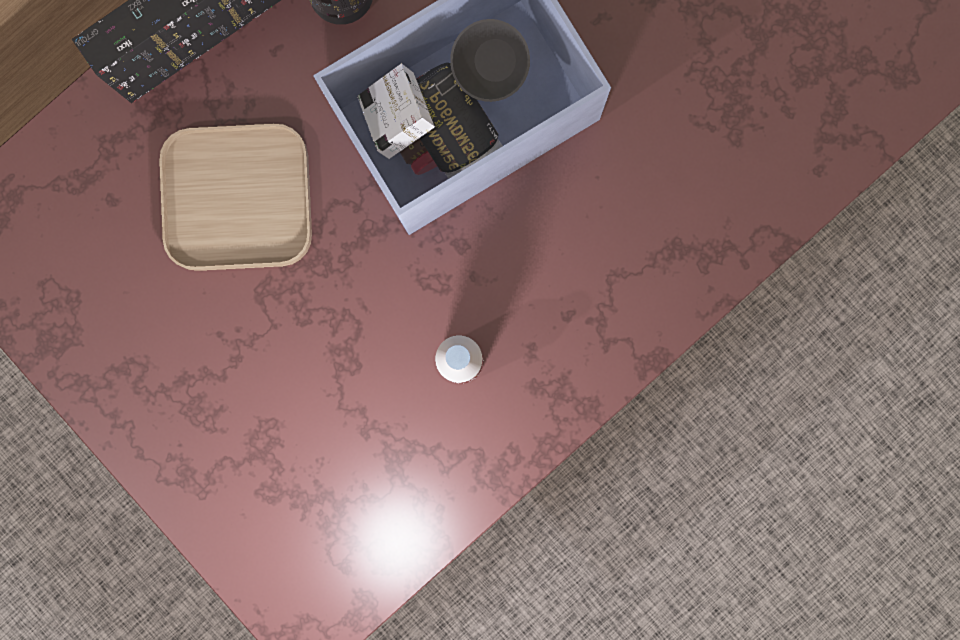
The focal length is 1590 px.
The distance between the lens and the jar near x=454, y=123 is 1.98 m.
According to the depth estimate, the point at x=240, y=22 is 2.12 m from the camera.
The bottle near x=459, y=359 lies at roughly 1.94 m from the camera.
